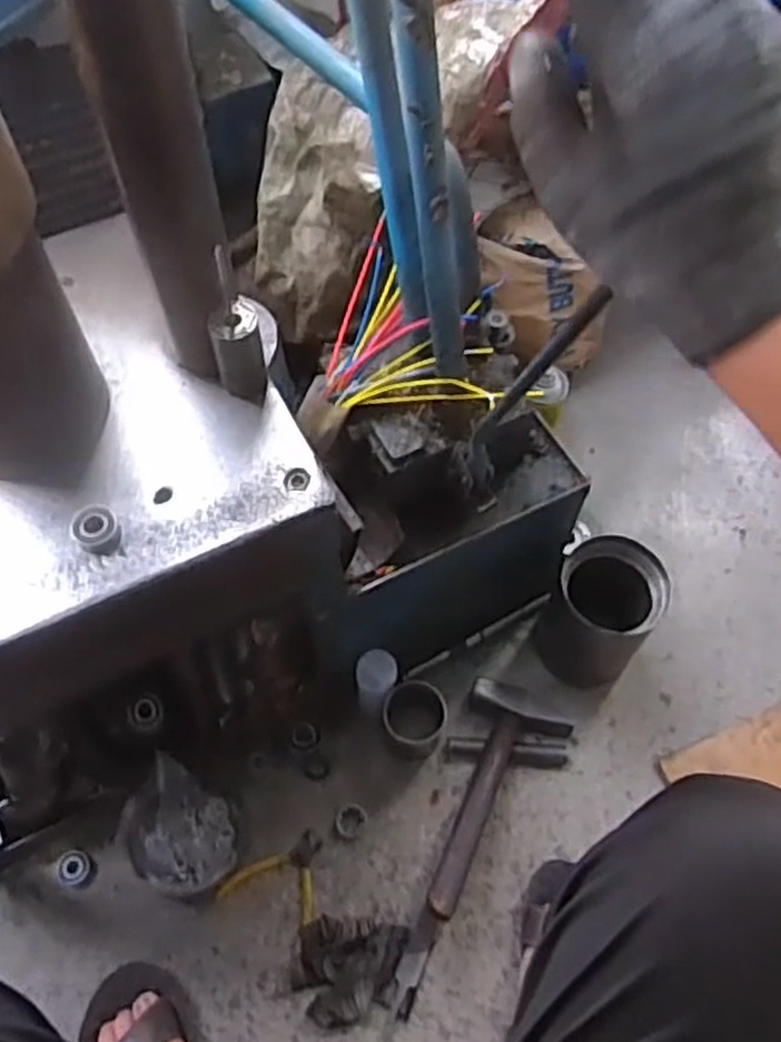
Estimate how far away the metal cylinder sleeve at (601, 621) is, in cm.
97.7
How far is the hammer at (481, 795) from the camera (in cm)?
90.6
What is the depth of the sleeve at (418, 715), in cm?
94.9
